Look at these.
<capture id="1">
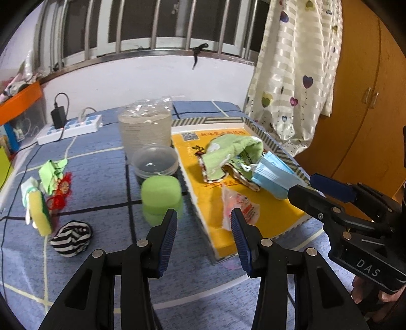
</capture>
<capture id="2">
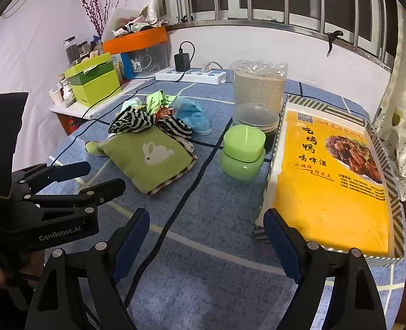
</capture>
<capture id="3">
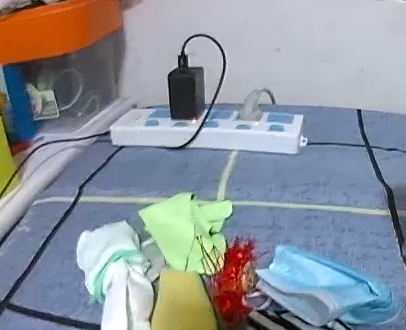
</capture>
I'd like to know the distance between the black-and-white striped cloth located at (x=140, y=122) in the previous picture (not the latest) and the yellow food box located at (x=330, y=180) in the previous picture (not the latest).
Approx. 295 mm
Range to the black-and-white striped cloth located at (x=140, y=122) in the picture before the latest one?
Approx. 232 mm
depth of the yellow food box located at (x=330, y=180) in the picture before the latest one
Approx. 198 mm
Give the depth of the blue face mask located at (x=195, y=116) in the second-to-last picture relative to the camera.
Approx. 278 mm
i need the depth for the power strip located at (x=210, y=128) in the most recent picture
Approx. 497 mm
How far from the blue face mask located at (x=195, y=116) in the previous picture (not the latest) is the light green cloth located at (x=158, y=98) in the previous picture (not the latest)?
Approx. 162 mm
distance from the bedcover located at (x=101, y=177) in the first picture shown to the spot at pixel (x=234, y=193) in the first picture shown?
Approx. 239 mm
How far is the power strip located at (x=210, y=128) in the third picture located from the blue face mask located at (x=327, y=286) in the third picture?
Approx. 312 mm
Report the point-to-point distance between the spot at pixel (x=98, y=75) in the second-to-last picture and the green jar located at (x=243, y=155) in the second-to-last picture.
Approx. 583 mm
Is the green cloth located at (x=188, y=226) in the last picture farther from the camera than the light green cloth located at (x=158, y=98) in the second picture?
No
